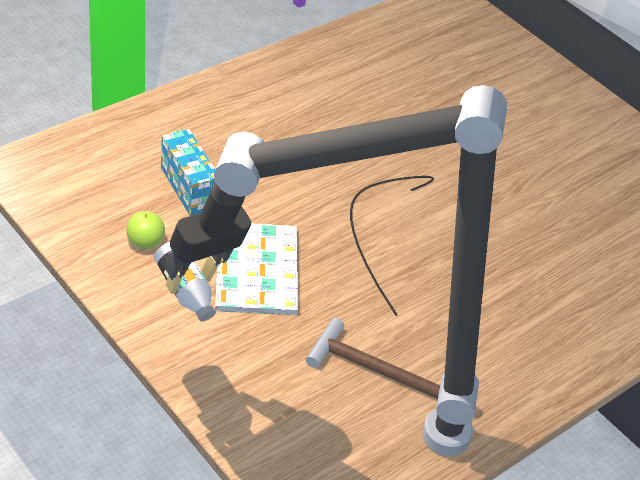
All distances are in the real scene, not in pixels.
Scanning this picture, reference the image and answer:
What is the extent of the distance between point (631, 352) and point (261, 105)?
0.983 m

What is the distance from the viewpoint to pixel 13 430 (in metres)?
3.252

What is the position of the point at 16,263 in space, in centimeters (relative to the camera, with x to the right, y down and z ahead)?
(-88.5, 6.9, 366.6)

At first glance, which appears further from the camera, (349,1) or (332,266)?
(349,1)

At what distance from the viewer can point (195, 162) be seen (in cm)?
252.1

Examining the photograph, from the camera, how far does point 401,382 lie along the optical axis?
2.280 meters

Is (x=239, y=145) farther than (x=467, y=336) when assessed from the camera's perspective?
No

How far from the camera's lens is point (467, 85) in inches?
116.07

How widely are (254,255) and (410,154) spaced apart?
486 millimetres

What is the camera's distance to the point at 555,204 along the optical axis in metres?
2.683

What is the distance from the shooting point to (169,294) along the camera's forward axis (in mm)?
2388

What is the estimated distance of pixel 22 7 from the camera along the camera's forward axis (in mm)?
4553

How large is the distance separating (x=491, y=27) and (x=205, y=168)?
97.8 centimetres

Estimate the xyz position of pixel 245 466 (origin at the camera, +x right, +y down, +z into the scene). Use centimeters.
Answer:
(-12.6, 38.4, 212.9)

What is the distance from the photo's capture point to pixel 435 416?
86.70 inches

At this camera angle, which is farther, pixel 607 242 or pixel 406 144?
pixel 607 242

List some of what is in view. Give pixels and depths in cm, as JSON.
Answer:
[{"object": "bottle", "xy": [189, 286], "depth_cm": 204.2}, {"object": "hammer", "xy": [365, 360], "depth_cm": 229.3}]

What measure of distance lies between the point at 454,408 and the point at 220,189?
1.877ft
